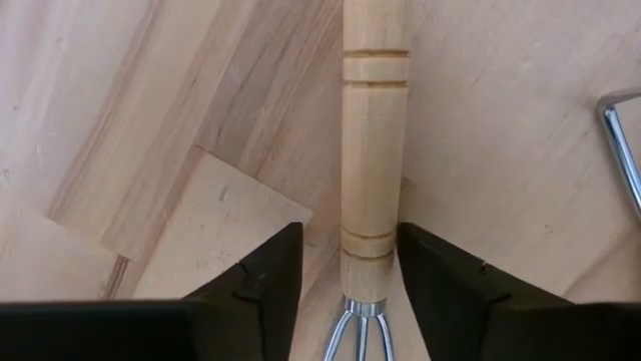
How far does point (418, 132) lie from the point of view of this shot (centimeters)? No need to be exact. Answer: 10 centimeters
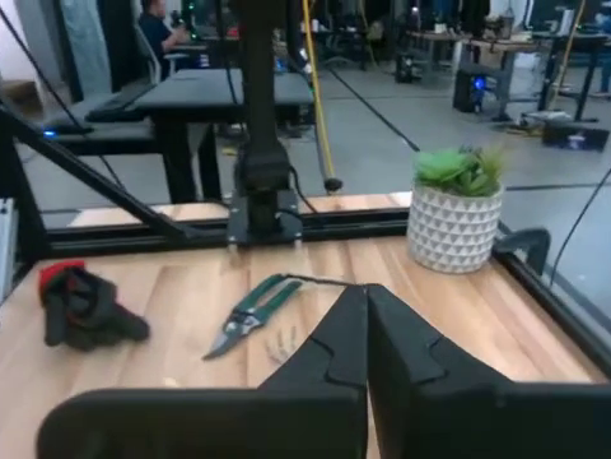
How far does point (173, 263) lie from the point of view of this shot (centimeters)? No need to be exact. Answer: 66 centimeters
